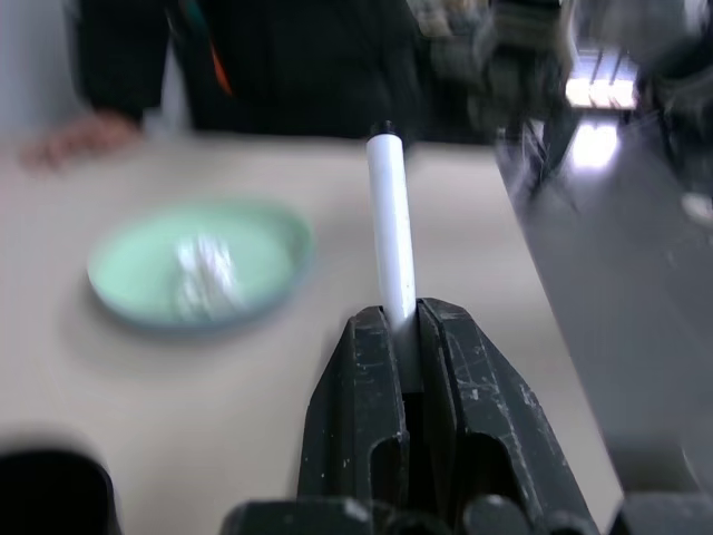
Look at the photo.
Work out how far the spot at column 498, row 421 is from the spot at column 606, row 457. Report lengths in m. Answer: Approximately 0.265 m
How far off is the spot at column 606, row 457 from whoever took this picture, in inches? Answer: Approximately 10.6 in
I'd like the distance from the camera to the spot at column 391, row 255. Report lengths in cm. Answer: Approximately 9.6 cm
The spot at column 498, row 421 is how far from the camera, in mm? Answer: Approximately 61 mm
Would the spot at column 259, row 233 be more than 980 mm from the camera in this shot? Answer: No
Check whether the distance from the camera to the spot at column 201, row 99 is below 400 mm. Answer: No
